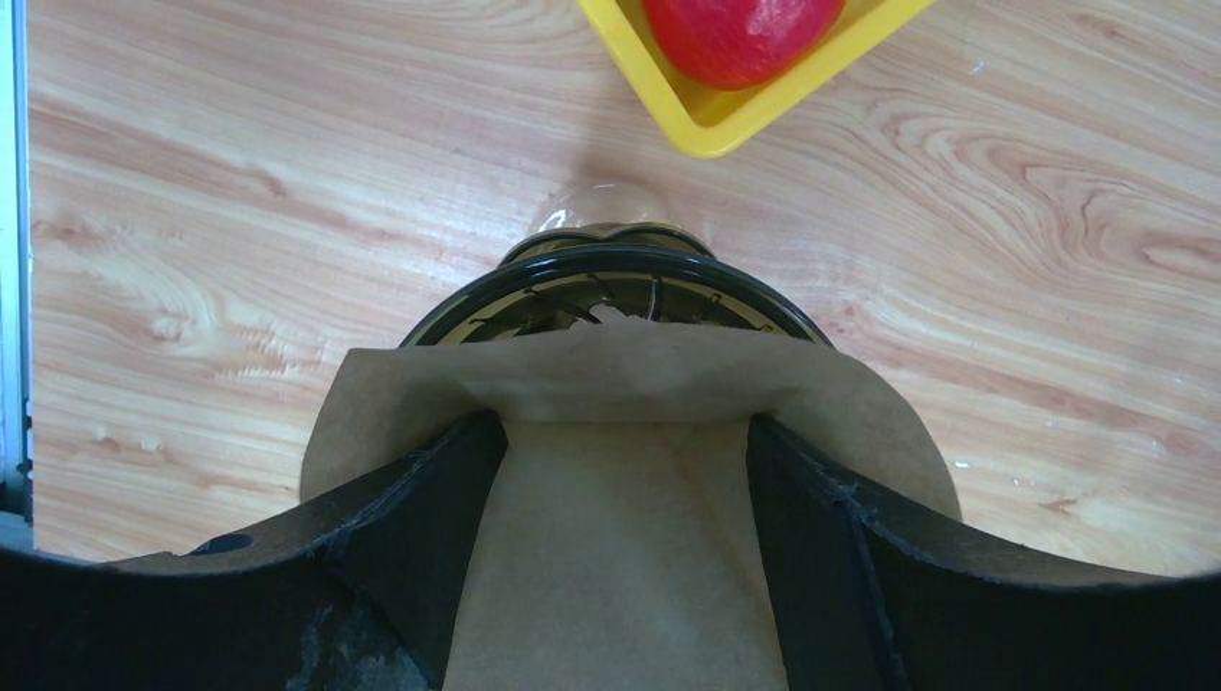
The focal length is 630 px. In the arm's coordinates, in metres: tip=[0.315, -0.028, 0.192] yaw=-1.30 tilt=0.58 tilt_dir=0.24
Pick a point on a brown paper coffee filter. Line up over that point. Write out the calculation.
Brown paper coffee filter: pixel (616, 589)
Where the gripper would land: (615, 424)
Error right in the picture ≈ 0.000 m
Error up in the picture ≈ -0.025 m
Picture right, in the arm's axes = (cos(yaw), sin(yaw)) = (cos(-1.30), sin(-1.30)) = (0.267, -0.964)
Picture up, in the arm's axes = (-sin(yaw), cos(yaw)) = (0.964, 0.267)
Move = error right × picture right + error up × picture up = 0.000 × (0.267, -0.964) + (-0.025) × (0.964, 0.267) = (-0.024, -0.007) m
New position = tip + move = (0.315, -0.028) + (-0.024, -0.007) = (0.291, -0.035) m
Distance to move = √((-0.024)² + (-0.007)²) = 0.025 m
Lined up already (within 0.02 m)? 0.025 ≥ 0.02, so no
